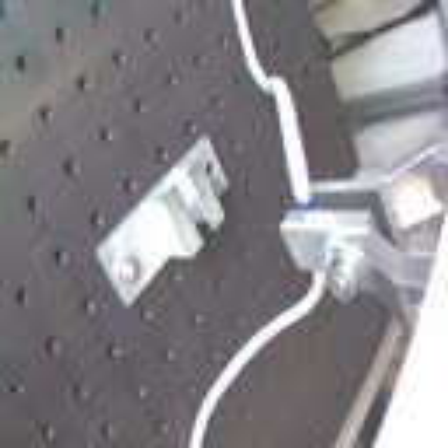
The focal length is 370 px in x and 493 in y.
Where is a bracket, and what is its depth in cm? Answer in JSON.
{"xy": [162, 225], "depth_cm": 21.4}
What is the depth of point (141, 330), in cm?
21.7
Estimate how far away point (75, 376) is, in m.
0.193
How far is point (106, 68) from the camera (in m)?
0.205
